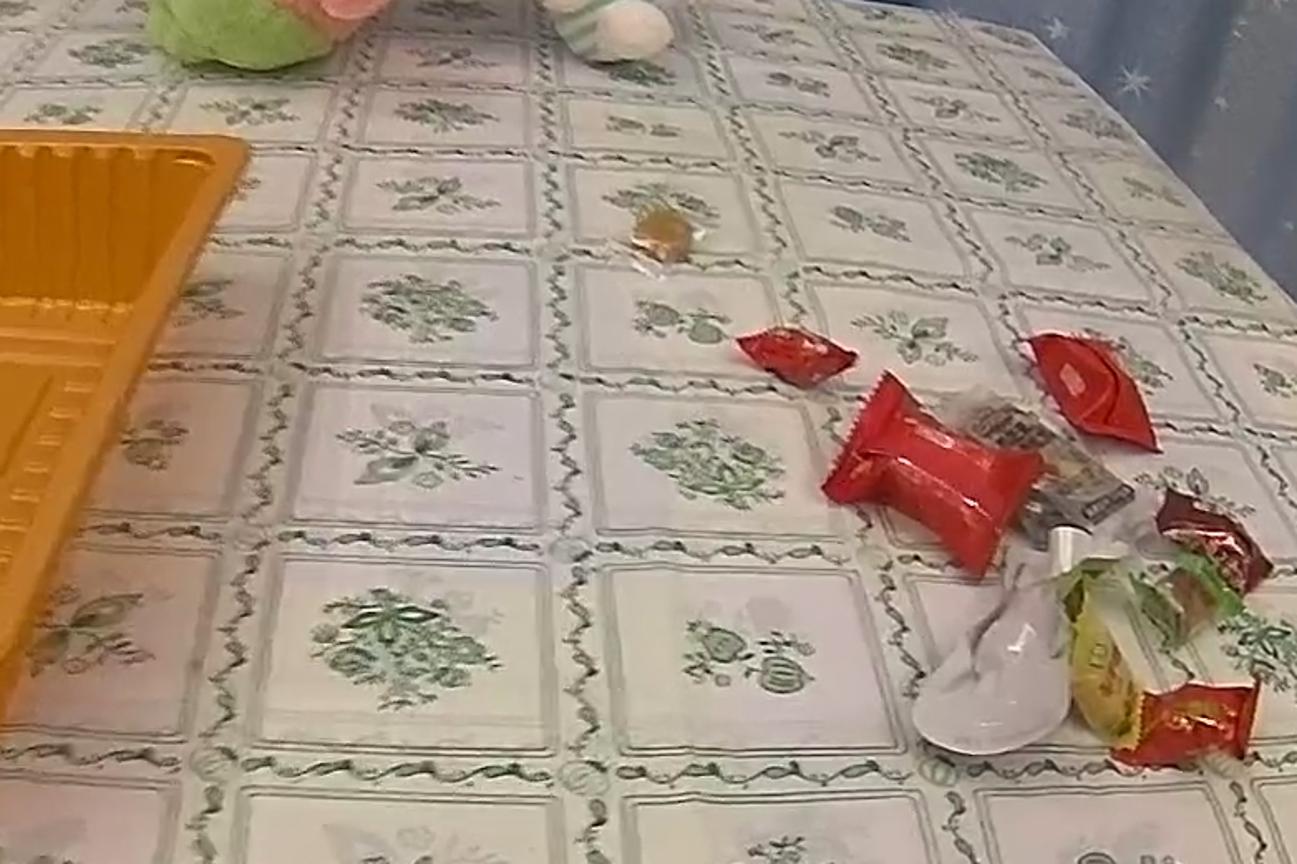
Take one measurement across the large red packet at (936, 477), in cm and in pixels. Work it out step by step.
True span ≈ 6.7 cm
Edge pixels: (849, 430), (1018, 522)
Span in the image = √((1018 - 849)² + (522 - 430)²) = 192 px
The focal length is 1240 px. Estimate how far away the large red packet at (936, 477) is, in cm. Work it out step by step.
Distance = focal length · true span / span in the image = 1240 · 6.7 / 192 = 43.3 cm
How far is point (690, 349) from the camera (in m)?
0.484
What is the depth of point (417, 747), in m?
0.335
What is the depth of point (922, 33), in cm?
81.0
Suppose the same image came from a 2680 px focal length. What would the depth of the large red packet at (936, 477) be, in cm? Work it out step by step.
Distance = focal length · true span / span in the image = 2680 · 6.7 / 192 = 93.5 cm
